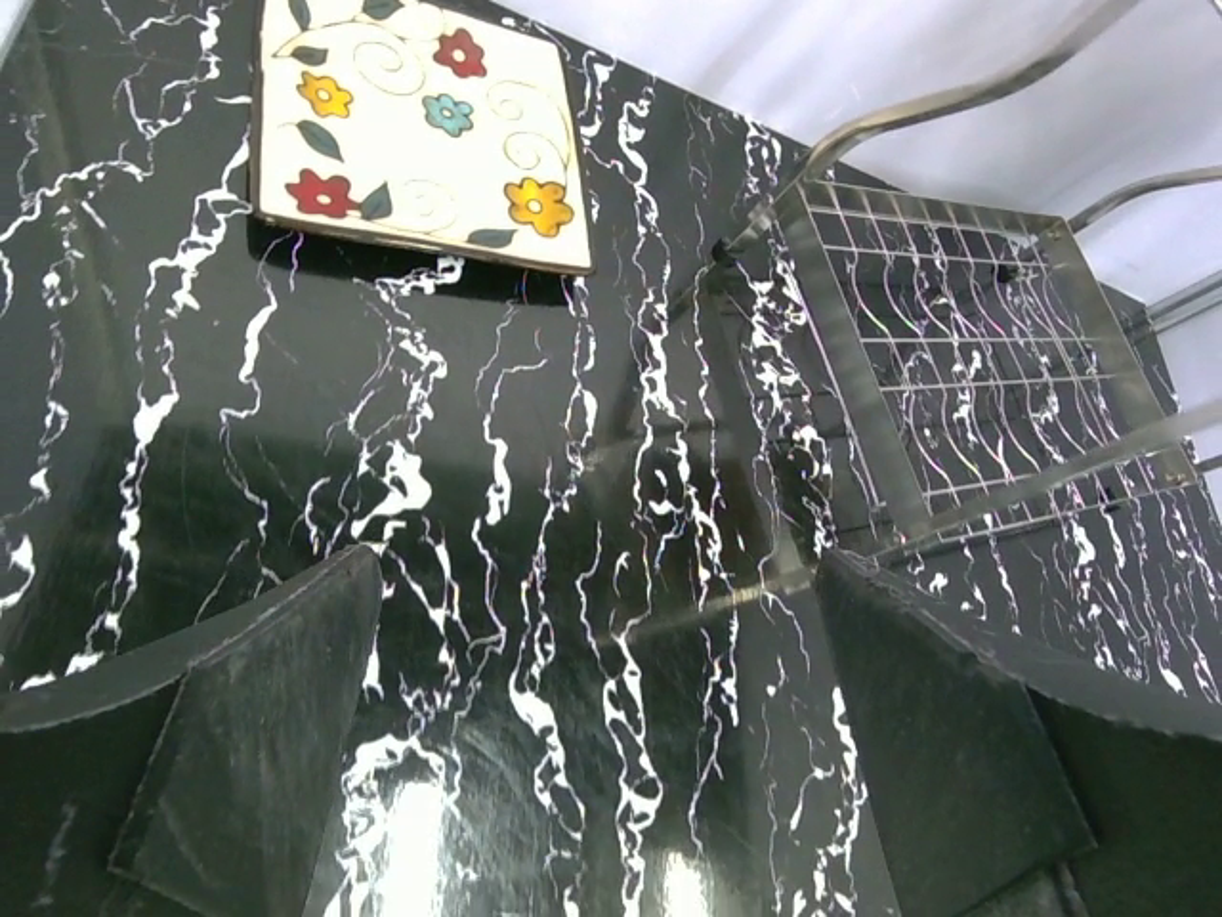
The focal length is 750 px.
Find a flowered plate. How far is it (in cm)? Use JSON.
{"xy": [413, 123], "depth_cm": 48.5}
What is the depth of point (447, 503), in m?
0.414
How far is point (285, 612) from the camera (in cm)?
10.3
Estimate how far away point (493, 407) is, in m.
0.448
